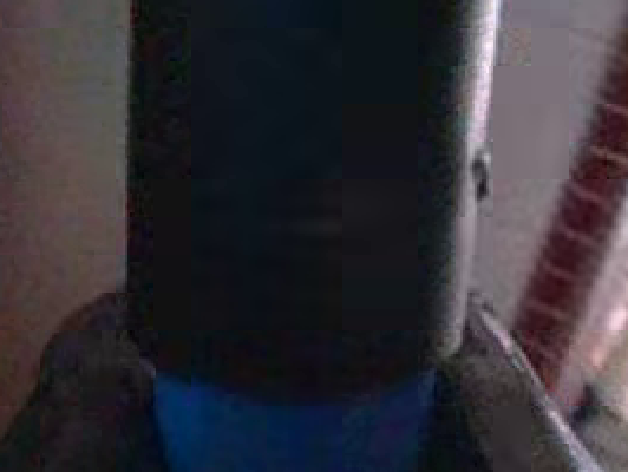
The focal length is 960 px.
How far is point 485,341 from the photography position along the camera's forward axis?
3.13 inches

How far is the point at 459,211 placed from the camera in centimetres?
6.7

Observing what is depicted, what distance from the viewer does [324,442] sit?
0.207 feet

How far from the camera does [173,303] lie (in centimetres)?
6.1

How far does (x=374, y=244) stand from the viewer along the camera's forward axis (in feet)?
0.20

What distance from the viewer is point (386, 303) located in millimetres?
61

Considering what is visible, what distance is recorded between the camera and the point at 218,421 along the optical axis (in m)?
0.06

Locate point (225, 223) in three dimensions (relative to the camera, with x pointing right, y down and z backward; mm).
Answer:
(-5, -1, -57)

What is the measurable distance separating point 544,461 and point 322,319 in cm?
1.9

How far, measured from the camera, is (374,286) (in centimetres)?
6.0

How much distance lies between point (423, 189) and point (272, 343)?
0.01 m

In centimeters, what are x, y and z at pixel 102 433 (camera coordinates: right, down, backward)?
(-1.4, 1.4, -6.4)

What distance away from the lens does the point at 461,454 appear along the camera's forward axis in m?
0.07

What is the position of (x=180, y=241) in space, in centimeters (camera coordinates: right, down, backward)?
(-0.8, 0.0, -5.9)
